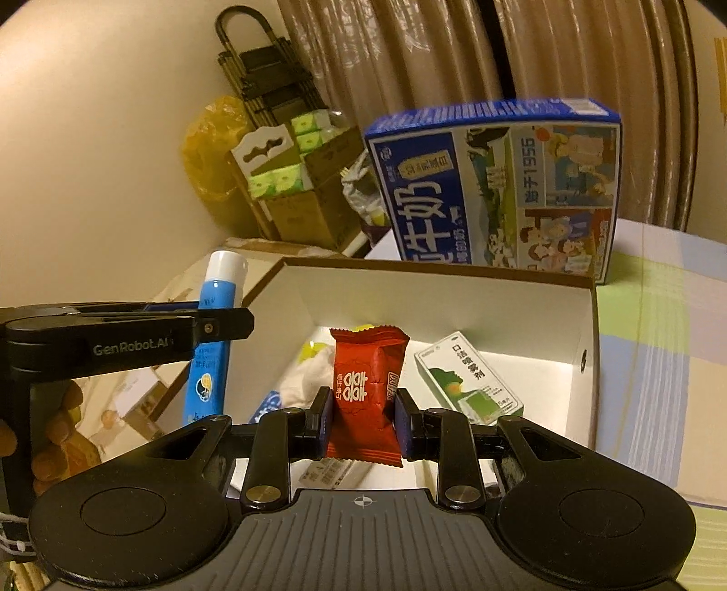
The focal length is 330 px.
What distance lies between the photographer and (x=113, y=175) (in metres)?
1.089

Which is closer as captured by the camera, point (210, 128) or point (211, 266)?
point (211, 266)

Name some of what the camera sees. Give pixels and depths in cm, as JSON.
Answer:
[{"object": "red candy", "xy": [366, 391], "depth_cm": 13.4}, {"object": "green-and-white carton", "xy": [468, 380], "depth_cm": 30.9}, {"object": "tube", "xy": [207, 373], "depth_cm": 18.8}]

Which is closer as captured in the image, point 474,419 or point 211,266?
point 211,266

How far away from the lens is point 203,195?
4.619 ft

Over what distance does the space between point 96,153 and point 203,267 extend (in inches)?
30.38

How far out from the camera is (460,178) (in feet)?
1.108

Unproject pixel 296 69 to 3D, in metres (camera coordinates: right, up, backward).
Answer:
(-0.380, 1.392, -1.547)

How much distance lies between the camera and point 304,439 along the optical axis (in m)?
0.096

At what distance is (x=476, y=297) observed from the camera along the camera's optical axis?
0.313 meters

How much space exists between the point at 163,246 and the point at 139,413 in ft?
3.398

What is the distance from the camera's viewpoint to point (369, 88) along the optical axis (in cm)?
144.9

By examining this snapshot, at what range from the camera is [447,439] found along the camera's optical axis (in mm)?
81

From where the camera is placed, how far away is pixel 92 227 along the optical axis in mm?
1090

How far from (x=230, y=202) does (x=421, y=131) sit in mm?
1350

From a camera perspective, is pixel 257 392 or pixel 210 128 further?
pixel 210 128

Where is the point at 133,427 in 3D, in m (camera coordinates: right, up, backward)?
(-0.528, -0.259, -0.624)

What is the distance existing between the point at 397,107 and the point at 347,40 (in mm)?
457
